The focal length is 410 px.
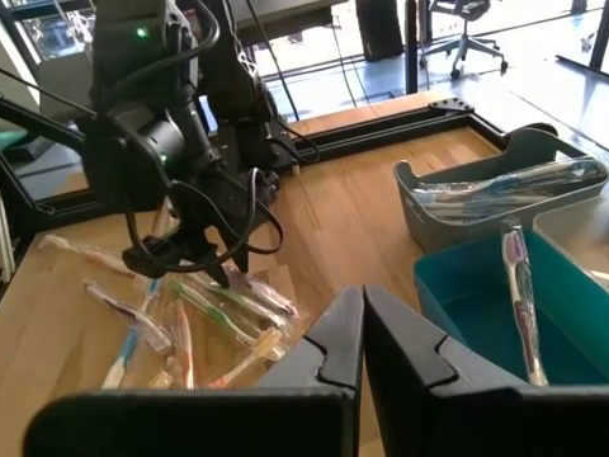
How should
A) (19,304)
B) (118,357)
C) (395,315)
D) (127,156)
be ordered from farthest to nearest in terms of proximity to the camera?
(19,304) > (118,357) > (127,156) > (395,315)

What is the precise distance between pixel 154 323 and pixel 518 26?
4.185 meters

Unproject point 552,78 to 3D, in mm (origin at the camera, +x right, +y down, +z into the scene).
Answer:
(1792, -1086, 2837)

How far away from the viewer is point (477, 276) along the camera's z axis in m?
0.400

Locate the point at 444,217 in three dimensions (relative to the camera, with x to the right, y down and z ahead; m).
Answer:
(0.168, -0.013, 0.482)

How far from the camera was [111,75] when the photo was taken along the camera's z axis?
1.116ft

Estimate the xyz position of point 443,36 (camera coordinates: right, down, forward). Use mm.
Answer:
(1191, -1645, 3425)

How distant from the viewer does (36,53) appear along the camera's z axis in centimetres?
318.1

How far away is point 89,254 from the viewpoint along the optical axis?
0.567m

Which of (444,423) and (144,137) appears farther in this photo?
(144,137)

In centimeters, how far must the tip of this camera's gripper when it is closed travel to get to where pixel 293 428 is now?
7.6

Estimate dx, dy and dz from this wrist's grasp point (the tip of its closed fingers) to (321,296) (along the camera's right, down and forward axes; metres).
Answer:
(0.003, 0.056, 0.339)

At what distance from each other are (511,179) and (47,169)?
322.6 centimetres

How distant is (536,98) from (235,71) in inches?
106.99

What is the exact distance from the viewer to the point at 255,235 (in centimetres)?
55.4

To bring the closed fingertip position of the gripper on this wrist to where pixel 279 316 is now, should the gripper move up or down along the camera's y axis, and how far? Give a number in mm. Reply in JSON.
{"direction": "down", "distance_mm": 73}

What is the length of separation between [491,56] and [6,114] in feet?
11.693

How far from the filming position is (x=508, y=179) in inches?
17.83

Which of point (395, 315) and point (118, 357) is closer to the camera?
point (395, 315)

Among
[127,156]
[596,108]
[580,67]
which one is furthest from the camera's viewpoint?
[580,67]

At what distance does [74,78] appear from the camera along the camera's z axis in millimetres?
1067

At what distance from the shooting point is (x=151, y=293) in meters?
0.485

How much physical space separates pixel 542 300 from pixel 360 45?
3653 millimetres

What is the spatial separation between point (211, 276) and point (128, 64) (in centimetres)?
22.0

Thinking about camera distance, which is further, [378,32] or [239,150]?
[378,32]

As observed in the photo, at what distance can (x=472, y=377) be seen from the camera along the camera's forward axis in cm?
5.9

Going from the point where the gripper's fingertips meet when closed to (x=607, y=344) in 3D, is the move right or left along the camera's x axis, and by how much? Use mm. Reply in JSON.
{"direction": "right", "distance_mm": 229}
